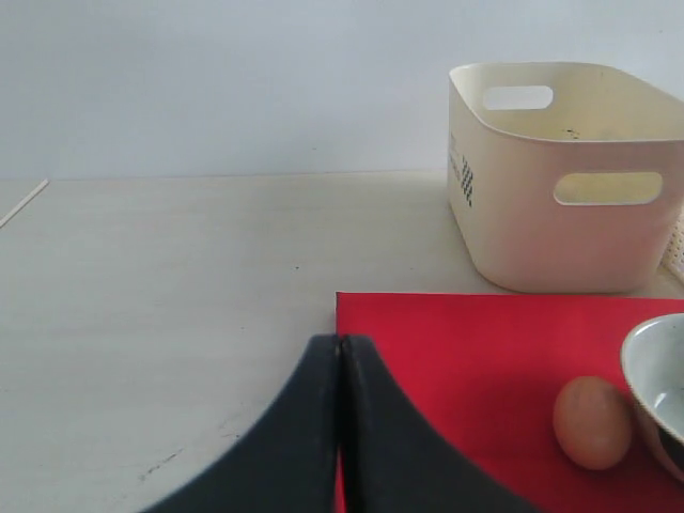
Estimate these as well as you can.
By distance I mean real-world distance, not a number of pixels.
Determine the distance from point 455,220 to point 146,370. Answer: 35.2 centimetres
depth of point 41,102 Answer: 67.0 centimetres
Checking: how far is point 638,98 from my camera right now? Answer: 51.8 centimetres
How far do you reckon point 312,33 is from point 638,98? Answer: 36.0 centimetres
